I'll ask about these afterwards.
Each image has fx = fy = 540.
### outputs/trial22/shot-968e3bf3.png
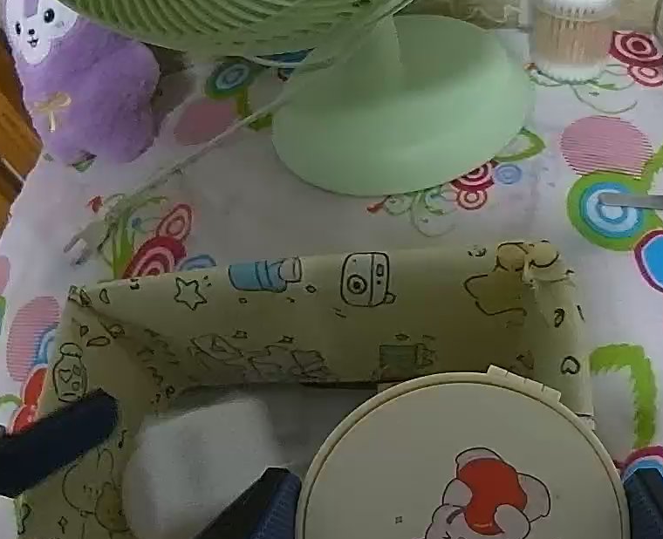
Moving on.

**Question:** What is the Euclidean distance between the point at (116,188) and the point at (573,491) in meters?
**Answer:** 0.39

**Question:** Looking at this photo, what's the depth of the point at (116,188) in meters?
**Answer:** 0.39

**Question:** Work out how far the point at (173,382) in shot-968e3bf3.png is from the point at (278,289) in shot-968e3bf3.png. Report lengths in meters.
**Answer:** 0.11

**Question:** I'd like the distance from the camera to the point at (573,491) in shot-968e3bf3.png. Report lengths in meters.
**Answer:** 0.09

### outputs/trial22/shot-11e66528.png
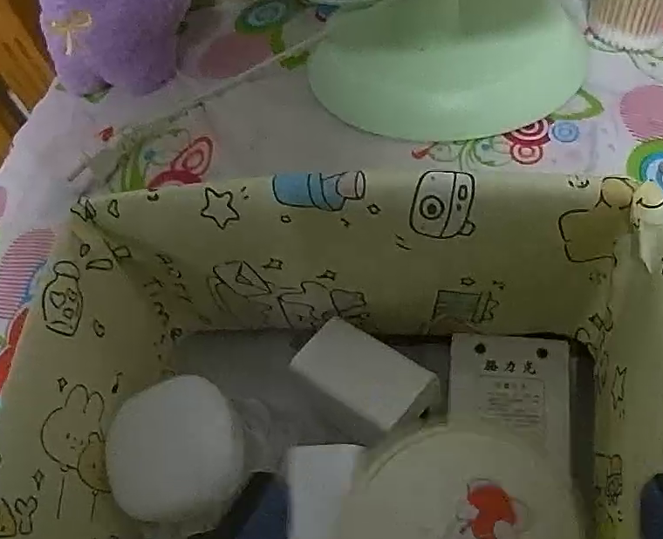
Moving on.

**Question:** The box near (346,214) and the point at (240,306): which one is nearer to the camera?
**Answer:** box near (346,214)

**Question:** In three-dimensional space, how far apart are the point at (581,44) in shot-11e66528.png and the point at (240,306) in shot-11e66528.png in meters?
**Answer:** 0.25

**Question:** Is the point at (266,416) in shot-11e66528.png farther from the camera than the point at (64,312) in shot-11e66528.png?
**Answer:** yep

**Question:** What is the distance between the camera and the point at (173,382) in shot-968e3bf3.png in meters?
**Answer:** 0.25

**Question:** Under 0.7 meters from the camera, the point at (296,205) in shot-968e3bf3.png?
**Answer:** yep

